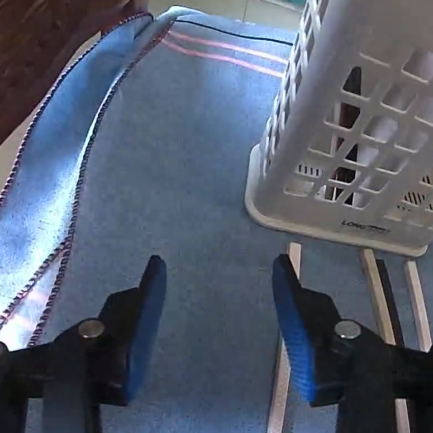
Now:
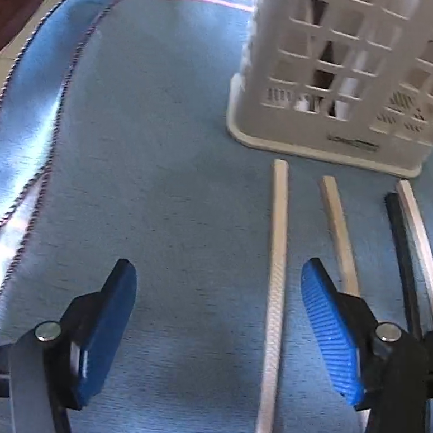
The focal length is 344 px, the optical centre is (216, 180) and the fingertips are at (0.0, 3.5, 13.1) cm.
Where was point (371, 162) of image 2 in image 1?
[381, 243]
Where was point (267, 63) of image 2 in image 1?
[293, 158]
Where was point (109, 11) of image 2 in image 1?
[131, 69]
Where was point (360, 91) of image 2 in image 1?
[379, 186]
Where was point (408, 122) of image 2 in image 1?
[421, 212]
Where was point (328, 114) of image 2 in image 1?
[345, 203]
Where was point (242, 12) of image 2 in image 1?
[263, 75]
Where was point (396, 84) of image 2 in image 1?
[415, 181]
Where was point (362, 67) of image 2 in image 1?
[385, 166]
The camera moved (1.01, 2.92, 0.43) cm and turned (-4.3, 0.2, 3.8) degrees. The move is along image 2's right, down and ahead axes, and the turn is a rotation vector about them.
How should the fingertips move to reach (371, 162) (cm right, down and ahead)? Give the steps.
Same point in image 1: (381, 243)
Lens distortion: too large to triangulate
Estimated depth ≈ 19.7 cm
Right of the camera ≈ 9.6 cm
Down from the camera ≈ -1.1 cm
Offset = (right, down, depth) − fingertips = (9.6, -1.1, 19.7) − (0.0, 3.5, 13.1) = (9.6, -4.6, 6.6) cm
Between the fingers? no
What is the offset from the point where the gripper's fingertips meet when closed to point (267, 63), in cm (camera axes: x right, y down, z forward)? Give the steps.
Same point in image 1: (293, 158)
Lens distortion: too large to triangulate
Estimated depth ≈ 15.0 cm
Right of the camera ≈ 2.3 cm
Down from the camera ≈ -5.3 cm
Offset = (right, down, depth) − fingertips = (2.3, -5.3, 15.0) − (0.0, 3.5, 13.1) = (2.3, -8.8, 1.9) cm
Between the fingers? no
